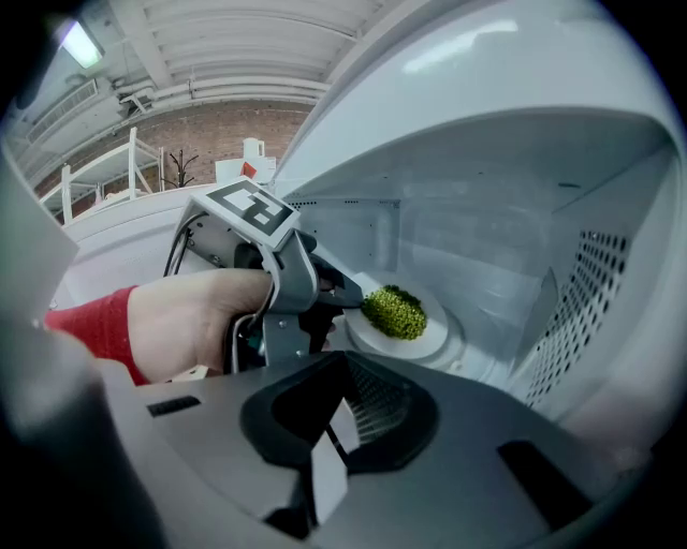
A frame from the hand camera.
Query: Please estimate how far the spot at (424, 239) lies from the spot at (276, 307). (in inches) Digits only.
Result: 12.7
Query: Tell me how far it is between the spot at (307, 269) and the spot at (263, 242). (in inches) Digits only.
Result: 1.3
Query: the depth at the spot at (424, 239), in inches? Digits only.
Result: 12.4
